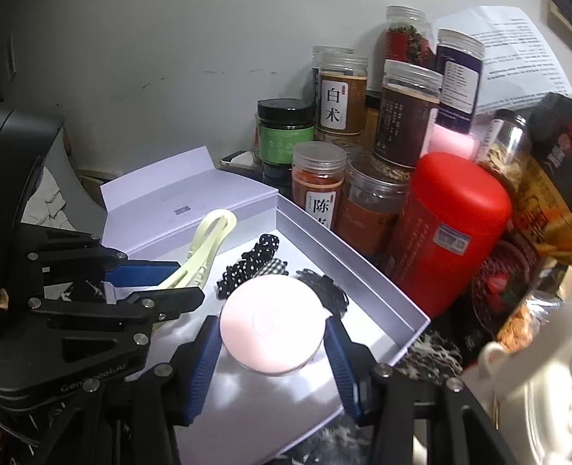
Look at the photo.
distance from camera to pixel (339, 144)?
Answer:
11.6in
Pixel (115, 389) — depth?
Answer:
2.3in
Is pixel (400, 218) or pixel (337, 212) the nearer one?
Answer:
pixel (400, 218)
